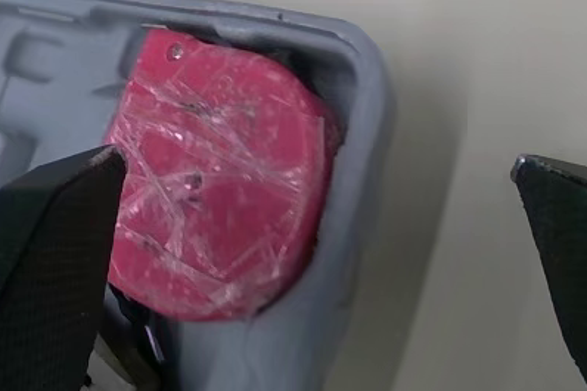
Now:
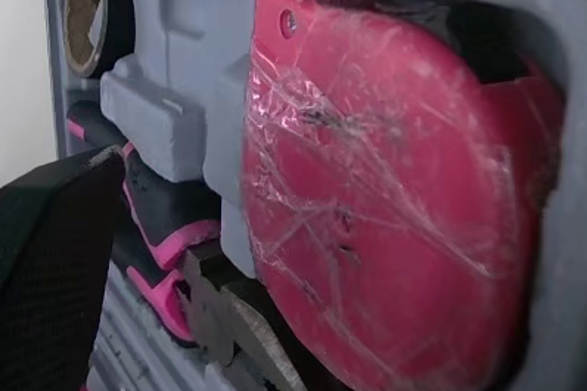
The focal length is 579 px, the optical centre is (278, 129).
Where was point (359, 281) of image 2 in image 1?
on the gripper
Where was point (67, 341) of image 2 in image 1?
on the gripper
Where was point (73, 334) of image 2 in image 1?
on the gripper
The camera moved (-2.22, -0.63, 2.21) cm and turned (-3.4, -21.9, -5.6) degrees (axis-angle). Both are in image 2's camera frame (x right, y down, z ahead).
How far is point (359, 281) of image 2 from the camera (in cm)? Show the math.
Match in image 1: it moves with the camera, so can't triangulate
Depth ≈ 7.4 cm
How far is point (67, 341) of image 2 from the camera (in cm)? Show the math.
Match in image 1: it moves with the camera, so can't triangulate
Depth ≈ 7.4 cm
